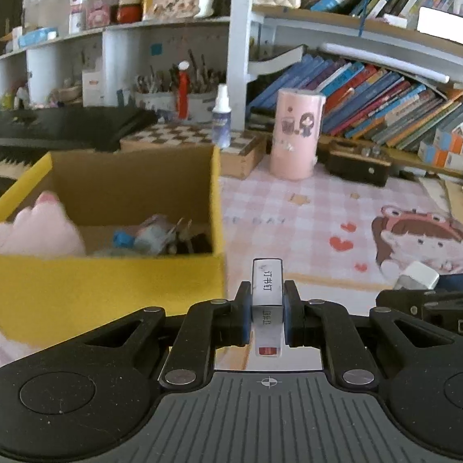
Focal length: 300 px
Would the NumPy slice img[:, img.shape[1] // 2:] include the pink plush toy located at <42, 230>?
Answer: no
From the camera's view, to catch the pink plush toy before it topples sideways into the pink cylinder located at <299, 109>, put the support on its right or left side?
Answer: right
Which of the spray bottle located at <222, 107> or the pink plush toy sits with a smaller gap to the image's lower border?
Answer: the pink plush toy
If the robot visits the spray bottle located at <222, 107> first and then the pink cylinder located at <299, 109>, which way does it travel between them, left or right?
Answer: right
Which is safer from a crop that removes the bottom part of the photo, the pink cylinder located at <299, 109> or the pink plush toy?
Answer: the pink cylinder
